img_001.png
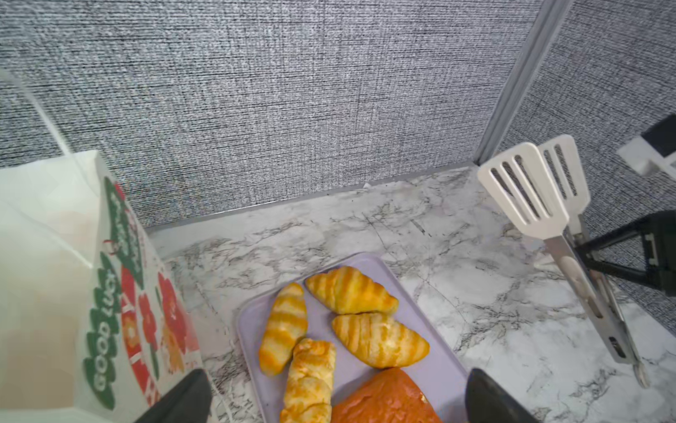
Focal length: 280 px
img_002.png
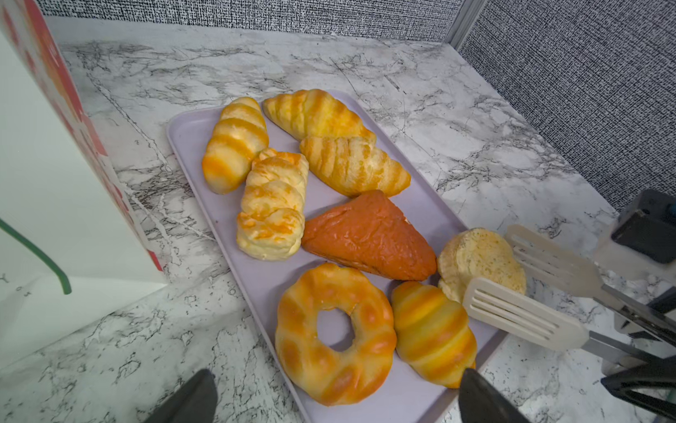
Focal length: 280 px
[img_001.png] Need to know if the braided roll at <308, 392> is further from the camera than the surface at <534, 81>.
No.
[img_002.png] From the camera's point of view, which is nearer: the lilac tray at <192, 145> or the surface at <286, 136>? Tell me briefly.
Should be the lilac tray at <192, 145>.
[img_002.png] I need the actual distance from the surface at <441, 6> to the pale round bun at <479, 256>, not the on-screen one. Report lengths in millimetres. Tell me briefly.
roughly 657 millimeters
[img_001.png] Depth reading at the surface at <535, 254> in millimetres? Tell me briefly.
Depth: 565 millimeters.
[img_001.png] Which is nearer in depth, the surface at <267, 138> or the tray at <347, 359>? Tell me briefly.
Going with the tray at <347, 359>.
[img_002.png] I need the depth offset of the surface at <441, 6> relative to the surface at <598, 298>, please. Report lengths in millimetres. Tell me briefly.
Just about 439 millimeters.
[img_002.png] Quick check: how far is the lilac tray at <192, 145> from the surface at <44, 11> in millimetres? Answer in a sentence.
The distance is about 317 millimeters.
